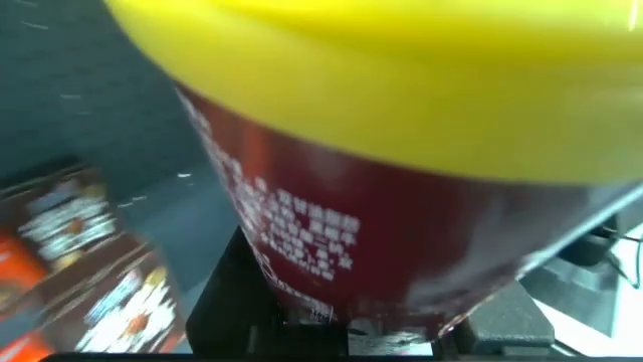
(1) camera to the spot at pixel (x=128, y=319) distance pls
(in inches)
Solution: That's 11.4 inches.
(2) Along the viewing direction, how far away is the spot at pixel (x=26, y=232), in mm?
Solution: That's 365 millimetres.
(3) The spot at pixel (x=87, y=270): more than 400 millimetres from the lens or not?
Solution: nope
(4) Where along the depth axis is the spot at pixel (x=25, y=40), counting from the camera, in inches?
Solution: The depth is 12.9 inches.
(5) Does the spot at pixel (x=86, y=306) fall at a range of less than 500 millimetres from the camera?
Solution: yep
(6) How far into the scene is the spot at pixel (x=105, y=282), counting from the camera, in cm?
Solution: Its depth is about 25.7 centimetres.
